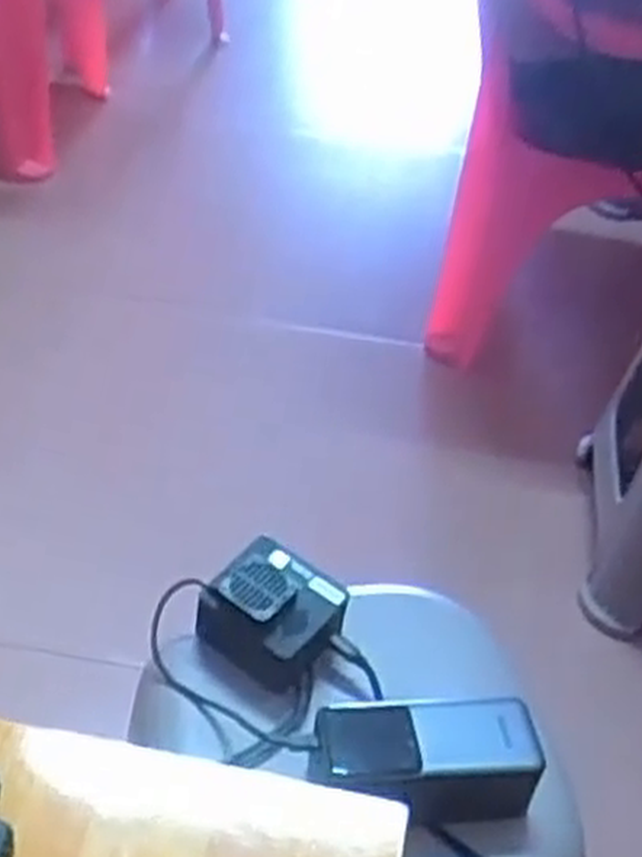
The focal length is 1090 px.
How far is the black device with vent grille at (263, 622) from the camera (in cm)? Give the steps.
Edge pixels: (214, 576), (322, 654)
Physical size ≈ 8.8 cm
Size in the image = sqrt((322 - 214)^2 + (654 - 576)^2) = 133 px
Depth = focal length * physical size / size in the image = 1090 * 8.8 / 133 = 72.1 cm
